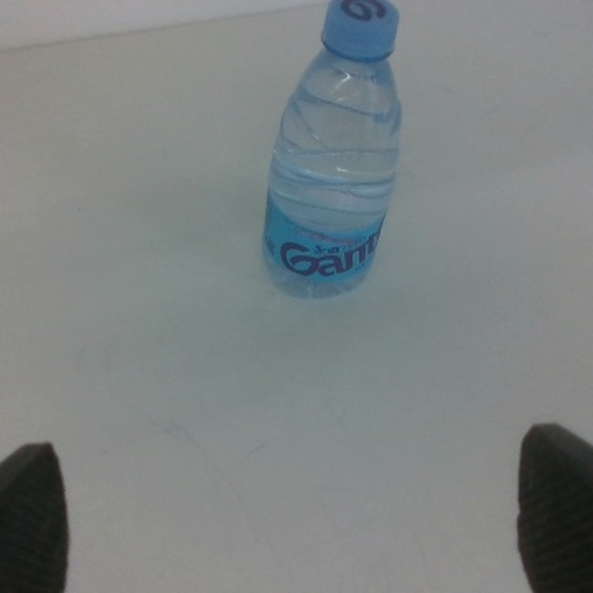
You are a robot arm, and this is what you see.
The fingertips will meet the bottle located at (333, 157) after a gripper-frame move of 24 millimetres to the right, 8 millimetres up and 249 millimetres forward.
